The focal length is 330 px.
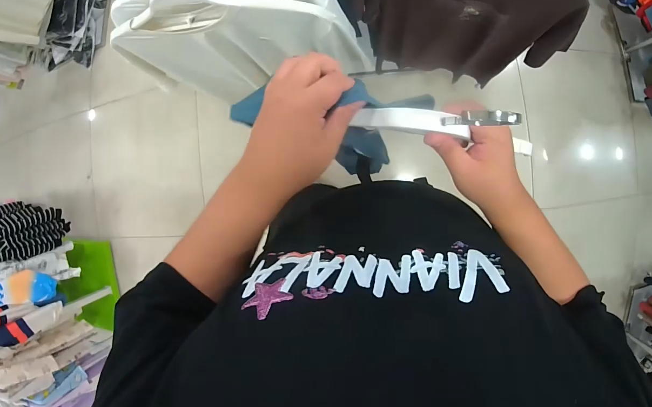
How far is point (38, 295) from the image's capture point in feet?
3.282

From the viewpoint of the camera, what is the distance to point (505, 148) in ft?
0.977

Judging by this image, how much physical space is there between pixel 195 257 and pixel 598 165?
1.755 meters

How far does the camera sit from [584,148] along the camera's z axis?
125.1 cm

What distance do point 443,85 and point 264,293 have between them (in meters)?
1.494

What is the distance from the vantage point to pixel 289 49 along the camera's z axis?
637 mm

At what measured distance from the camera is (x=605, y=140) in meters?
1.226

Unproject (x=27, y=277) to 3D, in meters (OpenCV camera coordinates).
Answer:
(-1.265, 0.340, 0.968)

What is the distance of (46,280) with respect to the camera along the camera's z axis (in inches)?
41.16

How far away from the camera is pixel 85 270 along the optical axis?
6.113 feet

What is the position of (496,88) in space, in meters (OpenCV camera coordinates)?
(0.856, -0.557, 1.424)

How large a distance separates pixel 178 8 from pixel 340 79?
0.469 metres

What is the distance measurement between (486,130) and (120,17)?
676 mm

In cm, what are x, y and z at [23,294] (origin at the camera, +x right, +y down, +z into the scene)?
(-126.6, 41.2, 93.2)

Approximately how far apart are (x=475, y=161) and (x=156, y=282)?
1.176ft

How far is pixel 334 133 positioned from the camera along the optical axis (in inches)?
11.72

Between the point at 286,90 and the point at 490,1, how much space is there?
1.819 ft

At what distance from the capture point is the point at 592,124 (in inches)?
49.67
